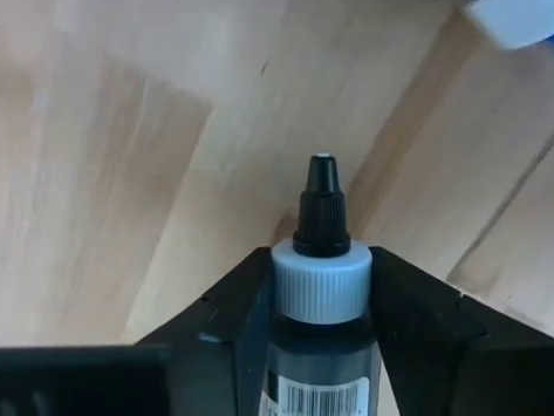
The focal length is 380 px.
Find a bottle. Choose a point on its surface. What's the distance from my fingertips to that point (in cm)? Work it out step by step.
Where the fingertips would meet: pixel (328, 269), depth ≈ 10.9 cm
Bottle: pixel (325, 357), depth ≈ 8.7 cm
Forward = object depth - fingertip depth = 8.7 - 10.9 = -2.2 cm
Right of the fingertips ≈ -0.3 cm
Down from the fingertips ≈ 1.6 cm
Straight-line distance = sqrt(forward^2 + right^2 + down^2) = sqrt((-2.2)^2 + (-0.3)^2 + 1.6^2) = 2.7 cm
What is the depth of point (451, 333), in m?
0.062
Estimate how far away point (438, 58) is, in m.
0.097
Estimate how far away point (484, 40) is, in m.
0.096
